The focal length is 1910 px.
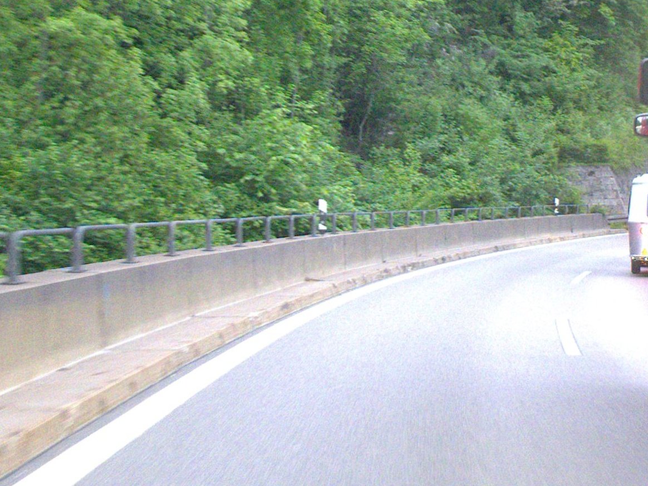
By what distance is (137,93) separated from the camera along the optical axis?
52.6m

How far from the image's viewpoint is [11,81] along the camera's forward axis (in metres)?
52.3

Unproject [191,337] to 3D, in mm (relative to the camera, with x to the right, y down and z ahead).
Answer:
(-1299, 921, 18756)

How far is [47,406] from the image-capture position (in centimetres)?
1256

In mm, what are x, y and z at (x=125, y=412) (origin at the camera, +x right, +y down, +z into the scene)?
(-1410, 1194, 13575)

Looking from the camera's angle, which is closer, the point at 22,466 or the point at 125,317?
the point at 22,466

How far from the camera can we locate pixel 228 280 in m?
23.6

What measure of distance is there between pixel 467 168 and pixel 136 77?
20.2 metres

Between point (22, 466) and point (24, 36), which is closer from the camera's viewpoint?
point (22, 466)

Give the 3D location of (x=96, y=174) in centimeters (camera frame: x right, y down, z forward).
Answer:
(-597, -179, 5024)

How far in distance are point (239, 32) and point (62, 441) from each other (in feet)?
190

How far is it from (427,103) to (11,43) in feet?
96.0

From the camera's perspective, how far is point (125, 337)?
17.5 meters

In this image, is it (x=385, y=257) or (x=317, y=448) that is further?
(x=385, y=257)

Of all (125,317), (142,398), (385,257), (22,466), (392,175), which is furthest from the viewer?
(392,175)

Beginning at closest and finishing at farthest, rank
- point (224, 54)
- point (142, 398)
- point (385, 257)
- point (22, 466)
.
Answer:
point (22, 466) → point (142, 398) → point (385, 257) → point (224, 54)

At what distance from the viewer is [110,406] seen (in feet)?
43.1

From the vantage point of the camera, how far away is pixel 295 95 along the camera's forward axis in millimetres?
63803

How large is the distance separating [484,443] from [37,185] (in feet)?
128

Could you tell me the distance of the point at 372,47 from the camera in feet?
260

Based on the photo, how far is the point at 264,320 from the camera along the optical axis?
2191 cm

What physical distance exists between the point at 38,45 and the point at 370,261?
2920 centimetres

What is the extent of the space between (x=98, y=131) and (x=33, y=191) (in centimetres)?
304
